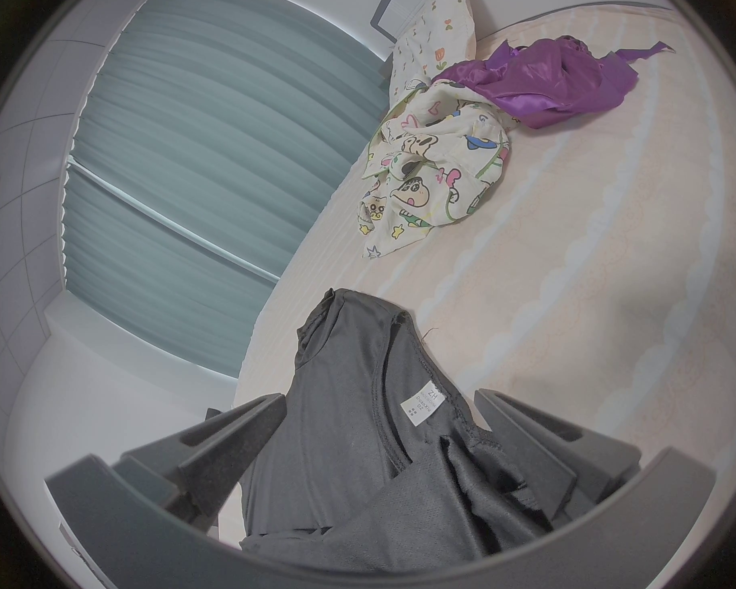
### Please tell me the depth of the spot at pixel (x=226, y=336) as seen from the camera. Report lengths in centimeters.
187.3 cm

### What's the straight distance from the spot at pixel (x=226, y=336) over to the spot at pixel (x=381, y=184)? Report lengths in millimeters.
2243 mm

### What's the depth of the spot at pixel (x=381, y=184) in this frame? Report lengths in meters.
0.289 m

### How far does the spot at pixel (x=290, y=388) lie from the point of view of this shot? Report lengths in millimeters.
362 mm

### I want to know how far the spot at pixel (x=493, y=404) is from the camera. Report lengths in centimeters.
7.2 cm

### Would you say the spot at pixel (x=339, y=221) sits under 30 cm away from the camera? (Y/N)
N

